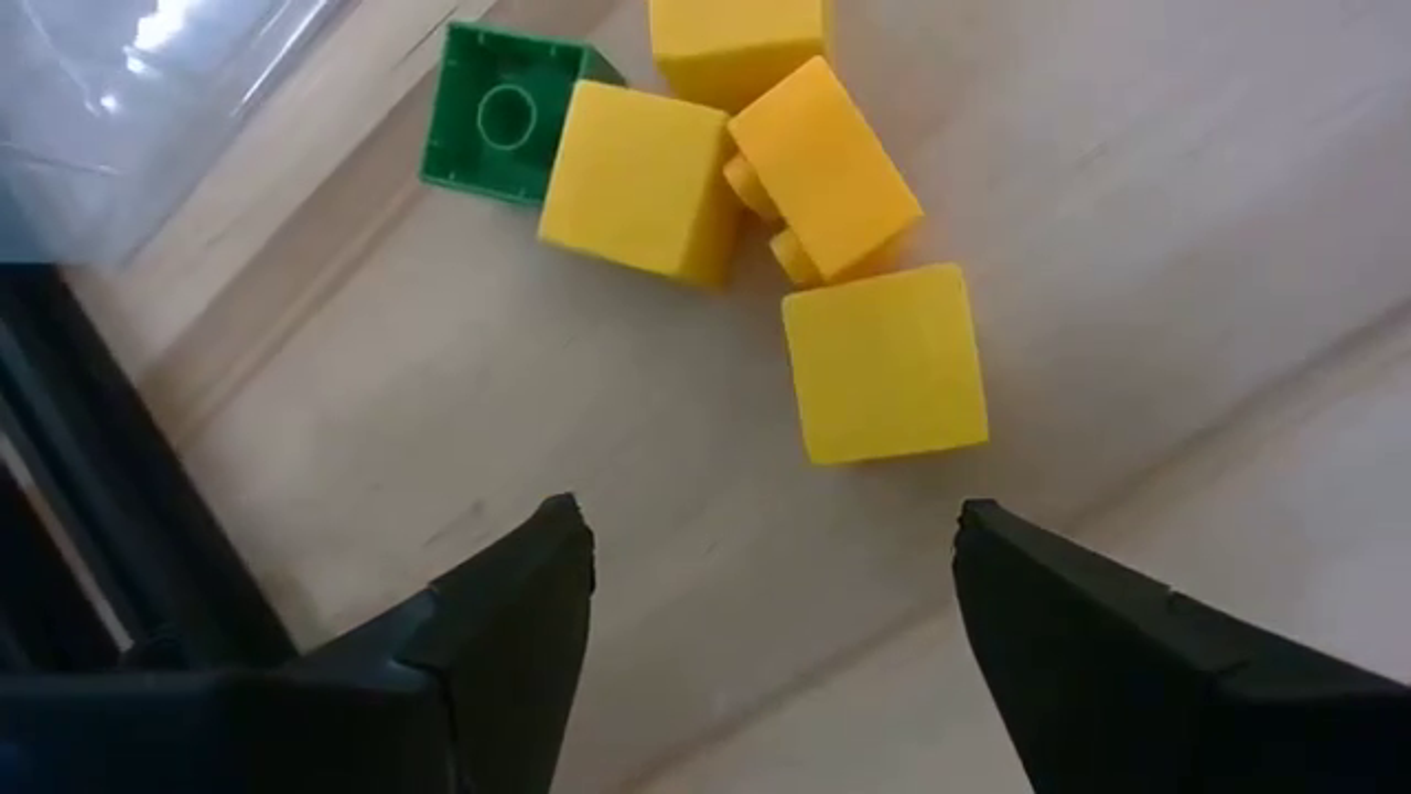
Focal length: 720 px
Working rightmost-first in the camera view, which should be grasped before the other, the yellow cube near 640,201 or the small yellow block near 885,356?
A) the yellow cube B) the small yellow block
B)
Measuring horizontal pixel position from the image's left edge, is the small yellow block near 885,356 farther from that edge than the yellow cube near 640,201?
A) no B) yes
B)
